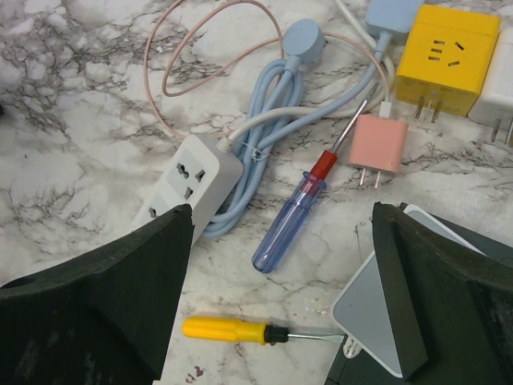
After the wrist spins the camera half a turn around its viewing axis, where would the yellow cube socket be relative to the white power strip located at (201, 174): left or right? left
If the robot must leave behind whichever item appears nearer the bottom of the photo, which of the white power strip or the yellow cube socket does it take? the yellow cube socket
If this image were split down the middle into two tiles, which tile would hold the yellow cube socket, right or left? right
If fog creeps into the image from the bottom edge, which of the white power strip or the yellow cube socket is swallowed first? the white power strip
